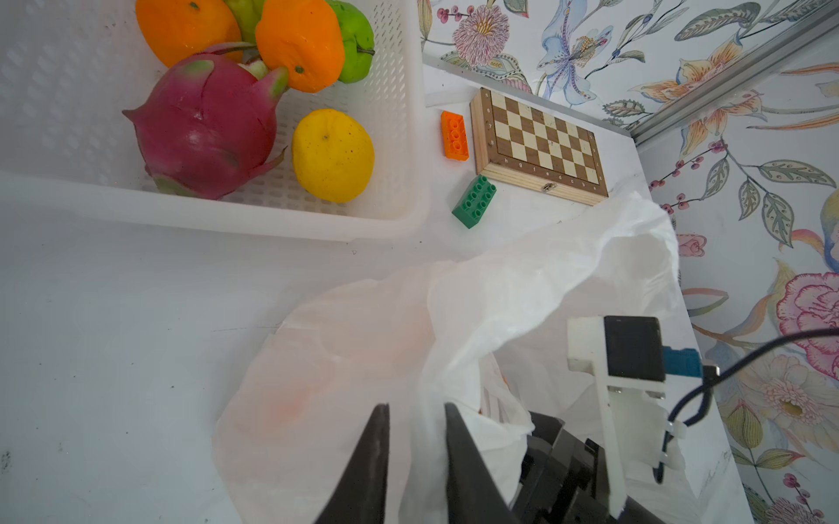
1. Suppose someone mistakenly exchanged the positions of the green brick near (473,204) and the dragon fruit near (205,121). Would the green brick near (473,204) end up on the left or right of the dragon fruit near (205,121) from this camera's view?
left
2. Hauling the yellow fruit near (333,157) over to the dragon fruit near (205,121), which side of the yellow fruit near (333,157) is the leading side, right or left?
left
3. If a laser pointer's dot moved from the yellow fruit near (333,157) to the green brick near (473,204) on a screen displaying this picture, would it travel left or right?
right
4. For a time-of-flight sensor at the lens, would the yellow fruit near (333,157) or the green brick near (473,204) return its echo later? Answer the yellow fruit near (333,157) or the green brick near (473,204).
the green brick
